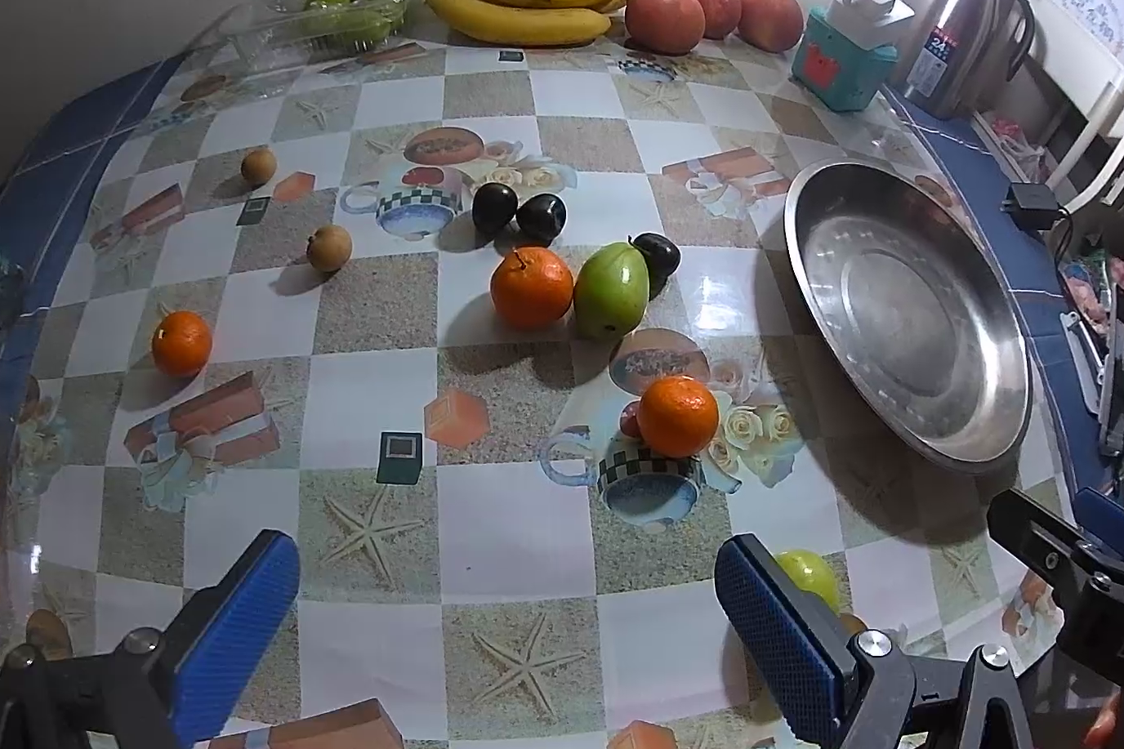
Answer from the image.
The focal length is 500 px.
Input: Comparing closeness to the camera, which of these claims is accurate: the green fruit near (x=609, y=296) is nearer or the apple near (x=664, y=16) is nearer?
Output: the green fruit is nearer
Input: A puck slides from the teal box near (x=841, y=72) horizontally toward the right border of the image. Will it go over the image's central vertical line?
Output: no
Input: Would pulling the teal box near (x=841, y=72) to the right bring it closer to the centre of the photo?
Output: no
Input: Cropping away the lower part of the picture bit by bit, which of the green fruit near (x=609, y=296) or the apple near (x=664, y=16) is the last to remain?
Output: the apple
